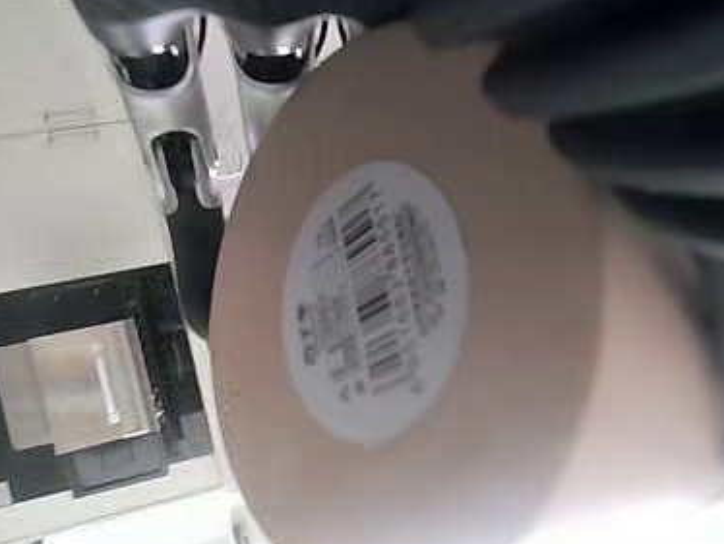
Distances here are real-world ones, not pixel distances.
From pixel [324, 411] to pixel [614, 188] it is 5.0 cm.
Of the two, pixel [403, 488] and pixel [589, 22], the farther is pixel [403, 488].
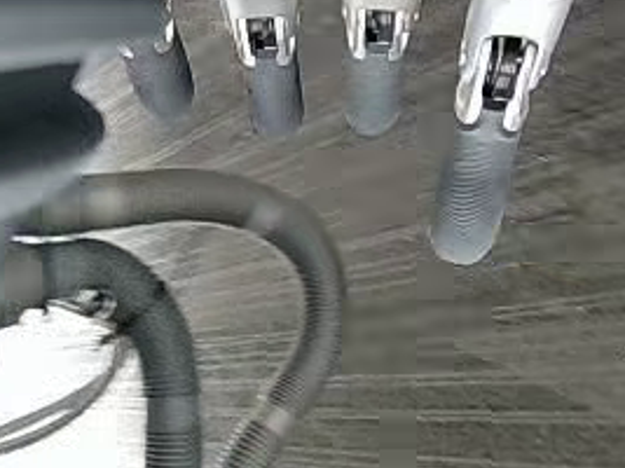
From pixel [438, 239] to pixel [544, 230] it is 55.6 cm.
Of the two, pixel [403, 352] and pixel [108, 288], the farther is pixel [403, 352].
